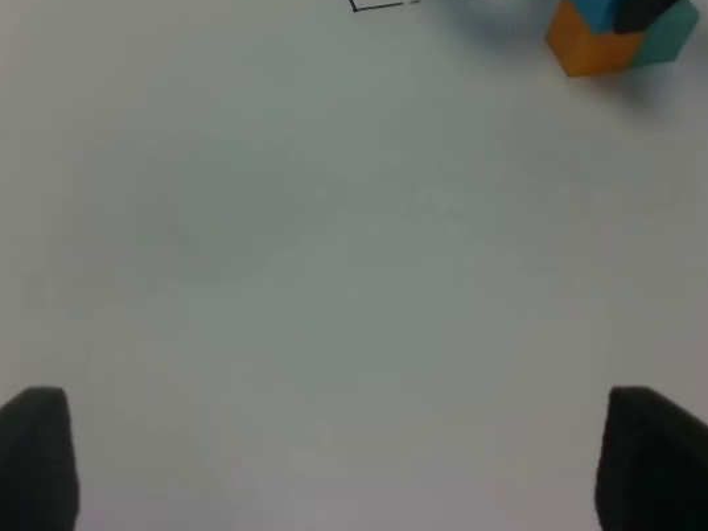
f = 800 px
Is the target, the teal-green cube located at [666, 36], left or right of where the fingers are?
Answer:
Right, I think.
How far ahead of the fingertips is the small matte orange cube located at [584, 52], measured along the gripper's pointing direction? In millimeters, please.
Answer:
Around 383 millimeters to go.
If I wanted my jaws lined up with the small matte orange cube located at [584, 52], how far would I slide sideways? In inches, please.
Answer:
Something like 6.2 inches to the right.
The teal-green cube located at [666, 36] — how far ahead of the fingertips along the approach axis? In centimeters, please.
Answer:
39.5 centimeters or so.
